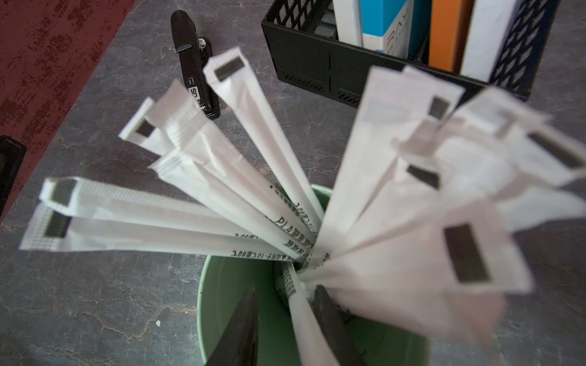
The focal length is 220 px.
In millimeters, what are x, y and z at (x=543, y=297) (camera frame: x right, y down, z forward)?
(230, 98, 209)

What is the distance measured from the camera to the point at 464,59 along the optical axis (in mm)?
170

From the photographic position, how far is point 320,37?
8.42 inches

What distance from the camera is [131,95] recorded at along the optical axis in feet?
1.181

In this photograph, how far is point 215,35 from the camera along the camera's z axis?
0.362 m

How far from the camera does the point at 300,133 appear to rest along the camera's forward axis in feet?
0.953

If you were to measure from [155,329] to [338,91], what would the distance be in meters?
0.350

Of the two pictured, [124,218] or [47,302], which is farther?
[47,302]

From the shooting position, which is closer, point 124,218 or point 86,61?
point 124,218

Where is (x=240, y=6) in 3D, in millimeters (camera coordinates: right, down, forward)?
(-92, -287, 369)

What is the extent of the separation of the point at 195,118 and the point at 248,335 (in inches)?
2.81

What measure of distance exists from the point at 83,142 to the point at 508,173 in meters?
0.504

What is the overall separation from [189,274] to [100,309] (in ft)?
0.418

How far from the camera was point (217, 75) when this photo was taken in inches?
2.83

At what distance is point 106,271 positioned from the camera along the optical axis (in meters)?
0.288

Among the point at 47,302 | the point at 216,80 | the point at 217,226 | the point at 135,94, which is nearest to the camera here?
the point at 216,80

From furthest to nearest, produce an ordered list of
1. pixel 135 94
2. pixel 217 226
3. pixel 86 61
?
pixel 86 61 > pixel 135 94 > pixel 217 226

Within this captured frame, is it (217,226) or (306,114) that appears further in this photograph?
(306,114)

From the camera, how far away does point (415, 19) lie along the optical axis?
0.226 metres

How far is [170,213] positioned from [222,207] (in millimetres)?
20

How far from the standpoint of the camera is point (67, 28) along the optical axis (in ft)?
1.269

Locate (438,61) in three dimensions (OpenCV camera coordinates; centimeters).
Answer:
(12.8, -10.0, 19.2)
